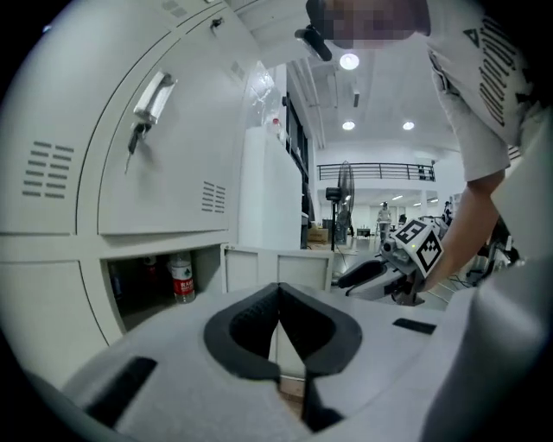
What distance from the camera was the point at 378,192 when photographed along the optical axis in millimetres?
5197

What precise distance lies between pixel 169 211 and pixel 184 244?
0.067 meters

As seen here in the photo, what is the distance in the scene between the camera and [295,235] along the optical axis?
0.719 meters

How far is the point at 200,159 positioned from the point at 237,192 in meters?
0.130

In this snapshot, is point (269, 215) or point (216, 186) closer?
point (216, 186)

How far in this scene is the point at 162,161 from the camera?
15.4 cm

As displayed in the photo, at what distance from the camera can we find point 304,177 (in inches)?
180.28

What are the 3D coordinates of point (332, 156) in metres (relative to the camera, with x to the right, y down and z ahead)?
(2.735, -3.147, 5.763)

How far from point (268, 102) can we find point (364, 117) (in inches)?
241.47

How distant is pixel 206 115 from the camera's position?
0.717 feet

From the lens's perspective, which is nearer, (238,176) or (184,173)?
(184,173)

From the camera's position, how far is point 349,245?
3909 mm

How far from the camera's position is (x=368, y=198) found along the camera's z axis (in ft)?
19.122

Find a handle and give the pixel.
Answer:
(149, 99)

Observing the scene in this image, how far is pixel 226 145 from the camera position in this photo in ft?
0.951

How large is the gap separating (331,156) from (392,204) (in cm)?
408.6

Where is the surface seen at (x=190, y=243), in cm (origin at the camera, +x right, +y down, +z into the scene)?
(-16.2, 4.2, 21.9)

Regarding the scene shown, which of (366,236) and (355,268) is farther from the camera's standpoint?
(366,236)
